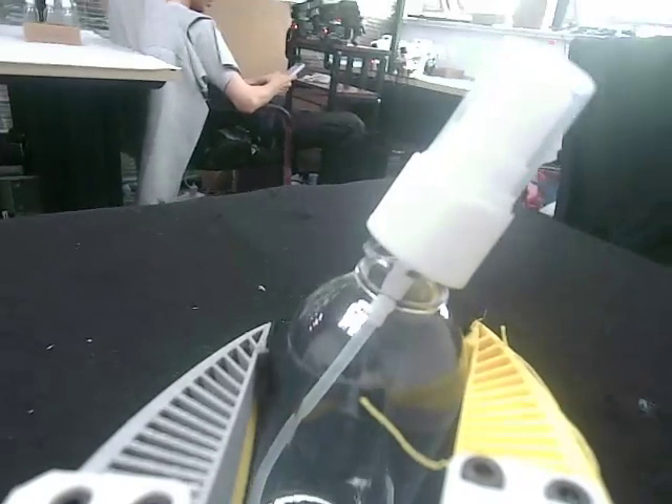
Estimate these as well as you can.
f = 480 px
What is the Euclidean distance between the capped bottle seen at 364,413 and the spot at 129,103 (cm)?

135.4 cm

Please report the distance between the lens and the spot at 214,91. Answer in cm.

140.9 cm

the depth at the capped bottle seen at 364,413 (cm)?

9.8 cm

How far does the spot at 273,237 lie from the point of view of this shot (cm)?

35.7 cm

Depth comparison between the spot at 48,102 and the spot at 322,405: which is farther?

the spot at 48,102

